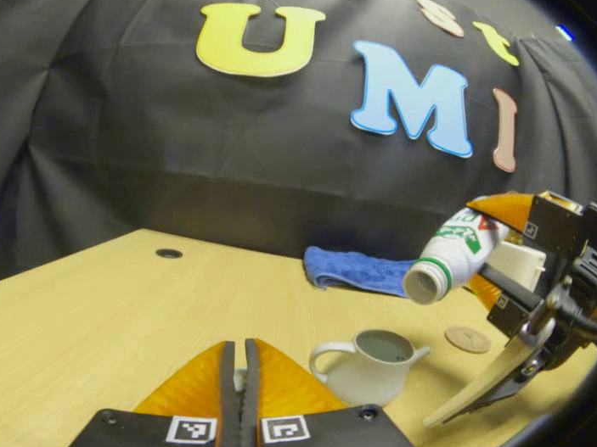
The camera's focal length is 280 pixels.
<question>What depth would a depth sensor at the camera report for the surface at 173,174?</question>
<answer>The camera is 62 centimetres from the surface at 173,174.</answer>
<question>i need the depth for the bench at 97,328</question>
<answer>21 centimetres, roughly.</answer>
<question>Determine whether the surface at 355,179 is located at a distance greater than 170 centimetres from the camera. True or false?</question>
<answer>false</answer>
